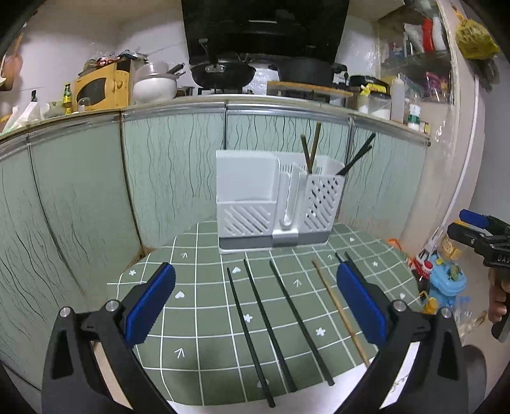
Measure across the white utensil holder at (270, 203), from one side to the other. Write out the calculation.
Real size ≈ 19.0 cm
Edges: (280, 152), (281, 246)
Size in the image = √((281 - 280)² + (246 - 152)²) = 94 px
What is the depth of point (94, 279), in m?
0.510
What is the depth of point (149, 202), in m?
0.770
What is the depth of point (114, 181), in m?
0.643
